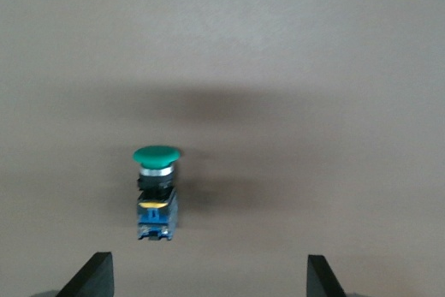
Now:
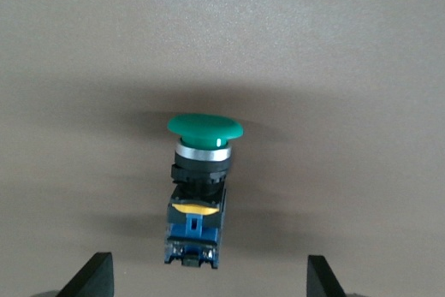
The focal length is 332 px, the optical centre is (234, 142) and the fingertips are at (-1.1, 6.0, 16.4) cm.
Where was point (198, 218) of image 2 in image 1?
[155, 210]
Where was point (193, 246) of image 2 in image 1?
[155, 227]
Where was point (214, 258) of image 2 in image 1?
[168, 234]
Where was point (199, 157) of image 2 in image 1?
[153, 174]
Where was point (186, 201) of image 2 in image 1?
[146, 200]
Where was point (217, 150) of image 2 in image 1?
[164, 168]
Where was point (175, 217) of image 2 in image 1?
[142, 211]
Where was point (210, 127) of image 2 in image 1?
[158, 155]
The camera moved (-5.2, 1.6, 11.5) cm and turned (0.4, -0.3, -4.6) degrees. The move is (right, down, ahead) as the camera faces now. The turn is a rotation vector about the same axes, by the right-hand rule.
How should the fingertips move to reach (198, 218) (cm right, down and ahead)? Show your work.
Same point in image 1: (155, 210)
Lens distortion: small
Corrected for the turn = (155, 210) rotated by (-0.4, 0.3, 4.6) degrees = (151, 206)
Shift in x = 151 − 198 = -47 px
Pixels from centre = 151 − 234 = -83 px
Depth = (focal length × move right − pixels from centre × move ahead) / shift = (332 × (-5.2) − (-83) × 11.5) / (-47) = (-1726.4 − (-954.5)) / (-47) = -771.9 / (-47) = 16.4 cm
Right of the camera = (x − centre x) × depth / focal length = (198 − 234) × 16.4 / 332 = -1.8 cm
Down from the camera = (y − centre y) × depth / focal length = (218 − 142) × 16.4 / 332 = 3.8 cm
Offset = (right, down, depth) − fingertips = (-1.8, 3.8, 16.4) − (-1.1, 6.0, 16.4) = (-0.7, -2.2, 0.0) cm
Would closing now pinch that exact spot? no
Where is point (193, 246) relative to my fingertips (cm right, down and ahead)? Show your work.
Same point in image 1: (155, 227)
Lens distortion: small
Corrected for the turn = (155, 227) rotated by (-0.4, 0.3, 4.6) degrees = (150, 223)
Shift in x = 150 − 193 = -43 px
Pixels from centre = 150 − 234 = -84 px
Depth = (focal length × move right − pixels from centre × move ahead) / shift = (332 × (-5.2) − (-84) × 11.5) / (-43) = (-1726.4 − (-966)) / (-43) = -760.4 / (-43) = 17.7 cm
Right of the camera = (x − centre x) × depth / focal length = (193 − 234) × 17.7 / 332 = -2.2 cm
Down from the camera = (y − centre y) × depth / focal length = (246 − 142) × 17.7 / 332 = 5.5 cm
Offset = (right, down, depth) − fingertips = (-2.2, 5.5, 17.7) − (-1.1, 6.0, 16.4) = (-1.1, -0.5, 1.3) cm
Would closing now pinch that exact spot? maybe
